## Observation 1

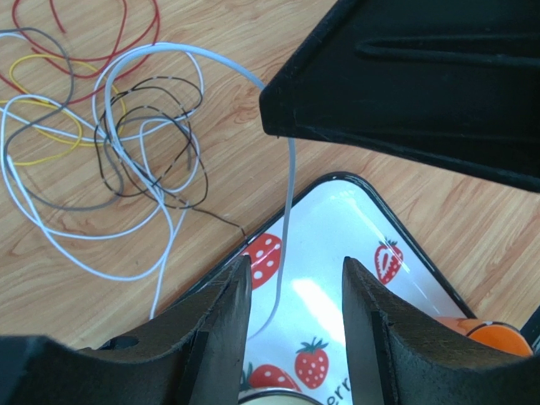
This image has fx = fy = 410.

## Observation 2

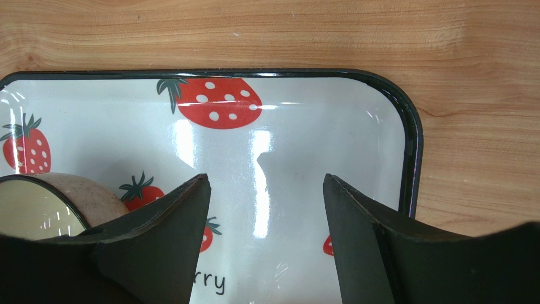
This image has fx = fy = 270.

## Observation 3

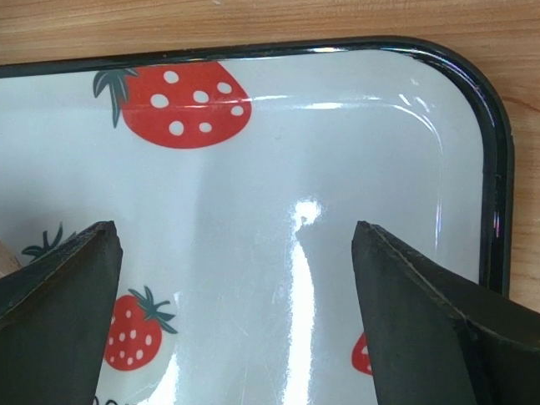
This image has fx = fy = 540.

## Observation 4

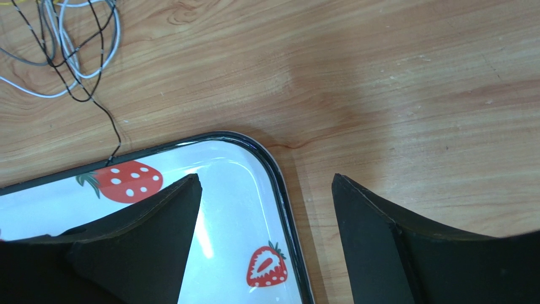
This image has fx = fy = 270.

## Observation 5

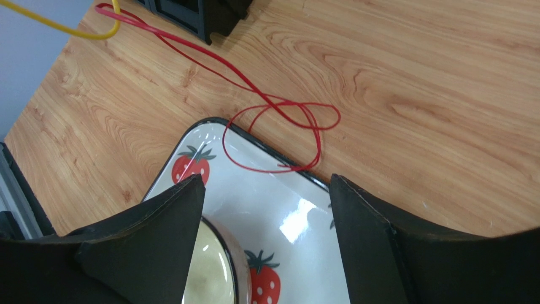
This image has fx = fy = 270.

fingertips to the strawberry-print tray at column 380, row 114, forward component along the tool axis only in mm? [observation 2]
roughly 38mm

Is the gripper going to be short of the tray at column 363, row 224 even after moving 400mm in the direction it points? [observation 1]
nope

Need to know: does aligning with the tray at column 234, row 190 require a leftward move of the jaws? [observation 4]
yep

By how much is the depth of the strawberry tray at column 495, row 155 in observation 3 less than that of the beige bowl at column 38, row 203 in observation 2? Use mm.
30mm

